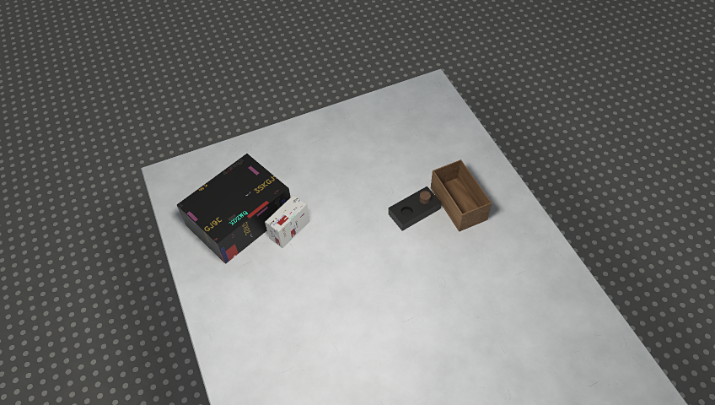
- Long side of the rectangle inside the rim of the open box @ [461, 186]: 10.6 cm
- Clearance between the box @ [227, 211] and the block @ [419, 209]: 17.9 cm
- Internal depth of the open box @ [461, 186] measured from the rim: 5.2 cm
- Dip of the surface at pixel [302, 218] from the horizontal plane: 90 deg
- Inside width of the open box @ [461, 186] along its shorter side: 5.6 cm
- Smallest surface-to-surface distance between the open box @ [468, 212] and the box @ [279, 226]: 23.9 cm
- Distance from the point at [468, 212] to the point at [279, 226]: 33.2 cm
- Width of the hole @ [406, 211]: 2.3 cm
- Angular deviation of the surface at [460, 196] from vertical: 90 deg
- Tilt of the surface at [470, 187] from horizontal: 89 deg
